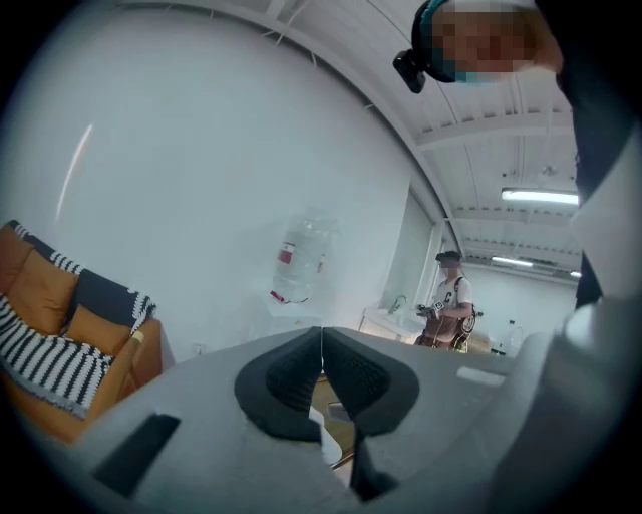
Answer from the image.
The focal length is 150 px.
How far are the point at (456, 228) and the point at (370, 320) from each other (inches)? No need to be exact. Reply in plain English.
The estimated distance from the point at (370, 320) to the point at (456, 228) is 141 in.

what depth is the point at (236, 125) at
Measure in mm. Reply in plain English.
Relative to the camera, the point at (236, 125) sits at a depth of 656 mm.

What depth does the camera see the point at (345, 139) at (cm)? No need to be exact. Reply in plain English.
The distance between the lens and the point at (345, 139) is 107 cm.

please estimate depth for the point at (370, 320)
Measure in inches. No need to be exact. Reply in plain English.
From where the picture was taken, the point at (370, 320) is about 54 in away.

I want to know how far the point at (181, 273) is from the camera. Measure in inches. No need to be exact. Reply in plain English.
Looking through the camera, the point at (181, 273) is about 25 in away.

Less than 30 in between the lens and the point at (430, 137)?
Nope.

